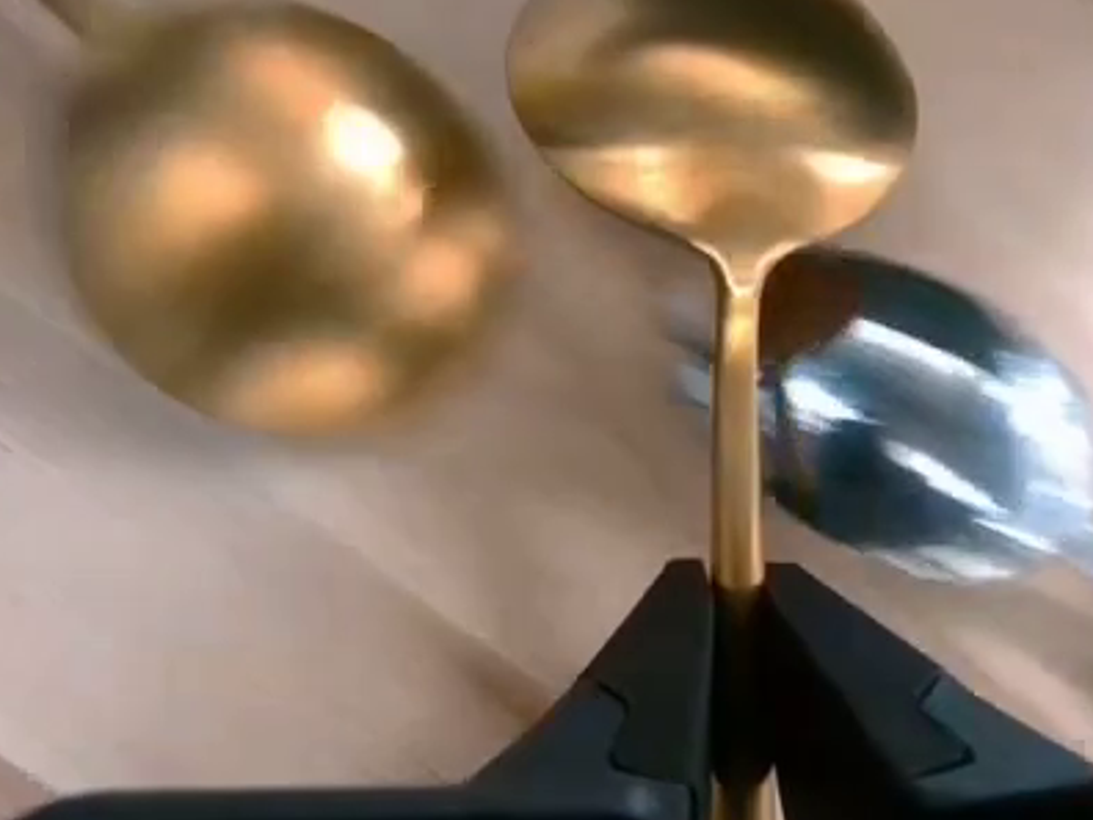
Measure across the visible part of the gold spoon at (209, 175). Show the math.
Physical span ≈ 5.1 cm
Edge pixels: (68, 214), (457, 109)
Span in pixels = √((457 - 68)² + (214 - 109)²) = 403 px
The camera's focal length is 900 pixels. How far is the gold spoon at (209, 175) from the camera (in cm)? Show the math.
Distance from the camera = focal length · physical span / span in pixels = 900 · 5.1 / 403 = 11.4 cm
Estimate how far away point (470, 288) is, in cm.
12.0
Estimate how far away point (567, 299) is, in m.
0.12
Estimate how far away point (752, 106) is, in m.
0.11
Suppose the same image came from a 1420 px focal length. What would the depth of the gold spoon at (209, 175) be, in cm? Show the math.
Distance from the camera = focal length · physical span / span in pixels = 1420 · 5.1 / 403 = 18.0 cm
